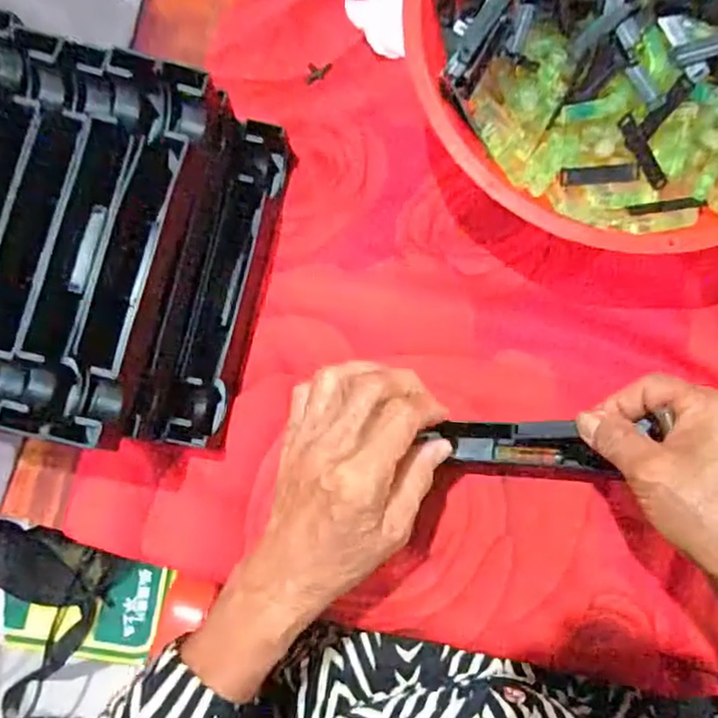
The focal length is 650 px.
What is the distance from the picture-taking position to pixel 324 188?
1.417ft

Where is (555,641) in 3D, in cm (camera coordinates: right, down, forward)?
(11.7, 16.8, 35.2)

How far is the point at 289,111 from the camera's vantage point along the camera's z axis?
447 millimetres

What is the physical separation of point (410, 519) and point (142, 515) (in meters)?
0.178

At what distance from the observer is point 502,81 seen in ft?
1.327

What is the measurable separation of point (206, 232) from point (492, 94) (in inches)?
7.34

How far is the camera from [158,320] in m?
0.363

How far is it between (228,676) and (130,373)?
0.521 feet

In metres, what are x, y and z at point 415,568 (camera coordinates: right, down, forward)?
(0.035, 0.128, 0.376)

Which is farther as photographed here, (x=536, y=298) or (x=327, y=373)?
(x=536, y=298)

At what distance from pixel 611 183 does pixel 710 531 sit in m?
0.218

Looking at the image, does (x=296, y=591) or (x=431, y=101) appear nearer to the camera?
(x=296, y=591)

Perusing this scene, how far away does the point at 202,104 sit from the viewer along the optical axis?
0.371 m

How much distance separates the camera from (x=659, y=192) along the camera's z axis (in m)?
0.377

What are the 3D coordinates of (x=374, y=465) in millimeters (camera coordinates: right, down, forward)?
(8, 50, 293)

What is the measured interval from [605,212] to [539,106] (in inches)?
2.77

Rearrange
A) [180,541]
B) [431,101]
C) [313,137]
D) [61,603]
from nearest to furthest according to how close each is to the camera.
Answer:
[431,101] < [180,541] < [313,137] < [61,603]

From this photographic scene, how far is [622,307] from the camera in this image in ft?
1.261

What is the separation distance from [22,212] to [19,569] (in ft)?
2.054

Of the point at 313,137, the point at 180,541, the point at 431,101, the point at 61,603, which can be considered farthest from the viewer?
the point at 61,603

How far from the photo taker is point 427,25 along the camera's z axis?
0.377 meters

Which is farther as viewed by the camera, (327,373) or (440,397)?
(440,397)

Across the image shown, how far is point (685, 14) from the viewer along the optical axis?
0.363 metres
